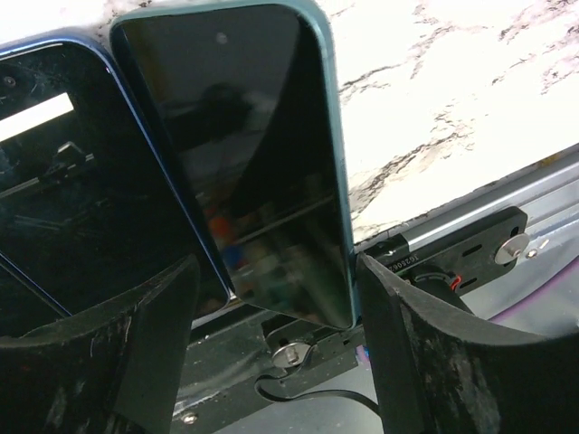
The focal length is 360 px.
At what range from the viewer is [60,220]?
135mm

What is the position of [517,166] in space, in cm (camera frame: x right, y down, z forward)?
(14.1, -3.3, 22.1)

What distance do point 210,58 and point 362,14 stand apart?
0.07m

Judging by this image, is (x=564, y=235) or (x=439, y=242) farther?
(x=564, y=235)

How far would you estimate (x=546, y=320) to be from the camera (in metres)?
0.40

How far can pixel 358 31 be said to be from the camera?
0.14m

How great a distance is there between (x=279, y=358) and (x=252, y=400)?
0.216 feet

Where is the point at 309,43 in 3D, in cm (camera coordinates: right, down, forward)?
(0.4, -4.3, 8.7)

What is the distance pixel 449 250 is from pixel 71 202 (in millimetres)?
223

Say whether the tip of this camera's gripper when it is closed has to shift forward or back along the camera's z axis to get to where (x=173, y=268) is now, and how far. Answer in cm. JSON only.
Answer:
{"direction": "back", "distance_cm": 1.8}

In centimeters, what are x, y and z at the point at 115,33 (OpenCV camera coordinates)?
(-5.3, -5.5, 10.5)

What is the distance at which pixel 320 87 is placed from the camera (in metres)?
0.09

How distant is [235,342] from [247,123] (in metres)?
0.17

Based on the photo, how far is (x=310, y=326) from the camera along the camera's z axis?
0.791 ft

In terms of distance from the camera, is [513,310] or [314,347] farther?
[513,310]

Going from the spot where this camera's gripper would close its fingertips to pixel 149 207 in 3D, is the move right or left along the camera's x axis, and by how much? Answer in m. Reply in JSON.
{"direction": "left", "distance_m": 0.052}

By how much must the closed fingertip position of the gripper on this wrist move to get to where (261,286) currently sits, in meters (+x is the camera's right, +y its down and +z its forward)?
(-0.009, 0.013, 0.025)

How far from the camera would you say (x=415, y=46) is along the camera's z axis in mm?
149

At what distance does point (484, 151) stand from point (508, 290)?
0.18 metres

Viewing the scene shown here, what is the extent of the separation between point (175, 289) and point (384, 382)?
2.90 inches

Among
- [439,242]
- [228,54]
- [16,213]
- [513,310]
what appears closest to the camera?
[228,54]

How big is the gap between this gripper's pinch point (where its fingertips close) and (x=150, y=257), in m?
0.06

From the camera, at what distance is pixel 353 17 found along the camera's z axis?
13.4 cm

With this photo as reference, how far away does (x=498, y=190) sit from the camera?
0.24 m

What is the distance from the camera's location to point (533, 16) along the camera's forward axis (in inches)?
6.25

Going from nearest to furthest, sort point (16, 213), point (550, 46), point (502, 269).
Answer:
point (16, 213)
point (550, 46)
point (502, 269)

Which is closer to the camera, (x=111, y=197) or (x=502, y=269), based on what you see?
(x=111, y=197)
